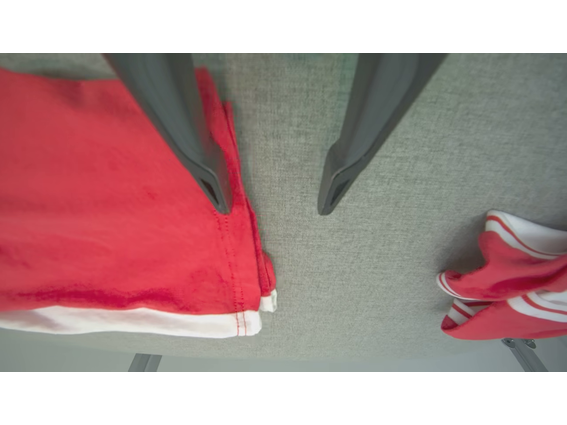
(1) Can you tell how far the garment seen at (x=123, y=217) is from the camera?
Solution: Looks like 11.9 cm.
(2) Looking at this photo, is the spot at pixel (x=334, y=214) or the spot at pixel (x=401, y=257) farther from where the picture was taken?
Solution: It's the spot at pixel (x=401, y=257).
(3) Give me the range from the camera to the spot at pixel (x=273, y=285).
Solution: Approximately 15.0 cm.
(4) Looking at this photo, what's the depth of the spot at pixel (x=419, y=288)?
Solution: Close to 16.5 cm.
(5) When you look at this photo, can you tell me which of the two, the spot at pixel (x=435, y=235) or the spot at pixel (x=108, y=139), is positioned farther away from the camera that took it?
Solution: I think the spot at pixel (x=435, y=235).
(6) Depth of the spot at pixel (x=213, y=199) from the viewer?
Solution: Close to 9.4 cm.
